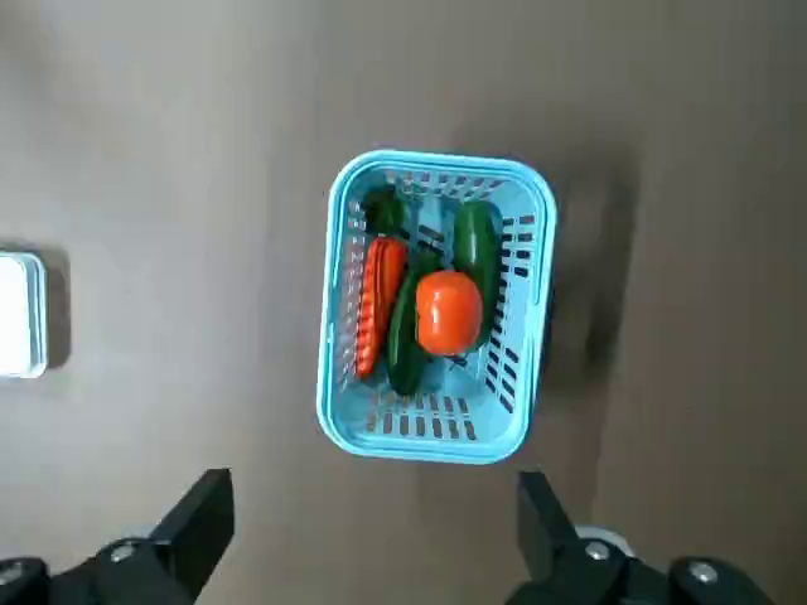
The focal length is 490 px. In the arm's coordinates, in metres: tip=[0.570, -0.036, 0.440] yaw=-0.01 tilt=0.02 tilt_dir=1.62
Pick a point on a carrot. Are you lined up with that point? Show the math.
Carrot: pixel (385, 265)
Spot straight below the gripper: (399, 319)
Offset right in the image ~ -0.015 m
Offset up in the image ~ 0.061 m
Image right, in the arm's axes = (cos(yaw), sin(yaw)) = (cos(-0.01), sin(-0.01)) = (1.000, -0.010)
Image up, in the arm's axes = (-sin(yaw), cos(yaw)) = (0.010, 1.000)
Move = offset right * image right + offset up * image up = -0.015 * (1.000, -0.010) + 0.061 * (0.010, 1.000) = (-0.014, 0.061) m
Target = tip + move = (0.570, -0.036) + (-0.014, 0.061) = (0.556, 0.025) m
Distance to move = sqrt((-0.014)**2 + 0.061**2) = 0.063 m
Lined up (within 0.02 m)? 0.063 >= 0.02, so no
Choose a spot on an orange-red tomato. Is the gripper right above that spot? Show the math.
Orange-red tomato: pixel (449, 299)
Spot straight below the gripper: (399, 319)
Offset right in the image ~ 0.051 m
Offset up in the image ~ 0.028 m
Image right, in the arm's axes = (cos(yaw), sin(yaw)) = (cos(-0.01), sin(-0.01)) = (1.000, -0.010)
Image up, in the arm's axes = (-sin(yaw), cos(yaw)) = (0.010, 1.000)
Move = offset right * image right + offset up * image up = 0.051 * (1.000, -0.010) + 0.028 * (0.010, 1.000) = (0.051, 0.027) m
Target = tip + move = (0.570, -0.036) + (0.051, 0.027) = (0.621, -0.009) m
Distance to move = sqrt(0.051**2 + 0.027**2) = 0.058 m
Lined up (within 0.02 m)? 0.058 >= 0.02, so no
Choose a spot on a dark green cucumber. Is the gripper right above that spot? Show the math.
Dark green cucumber: pixel (407, 359)
Spot straight below the gripper: (399, 319)
Offset right in the image ~ 0.009 m
Offset up in the image ~ -0.045 m
Image right, in the arm's axes = (cos(yaw), sin(yaw)) = (cos(-0.01), sin(-0.01)) = (1.000, -0.010)
Image up, in the arm's axes = (-sin(yaw), cos(yaw)) = (0.010, 1.000)
Move = offset right * image right + offset up * image up = 0.009 * (1.000, -0.010) + (-0.045) * (0.010, 1.000) = (0.009, -0.045) m
Target = tip + move = (0.570, -0.036) + (0.009, -0.045) = (0.579, -0.081) m
Distance to move = sqrt(0.009**2 + (-0.045)**2) = 0.046 m
Lined up (within 0.02 m)? 0.046 >= 0.02, so no
